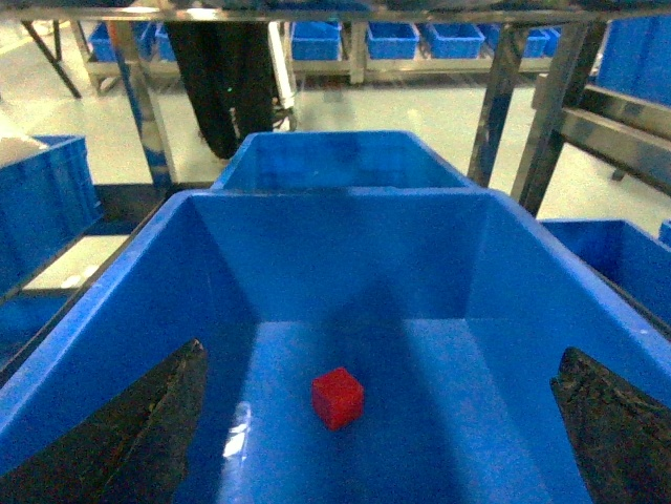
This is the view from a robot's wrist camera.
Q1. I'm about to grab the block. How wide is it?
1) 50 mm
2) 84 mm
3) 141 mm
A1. 1

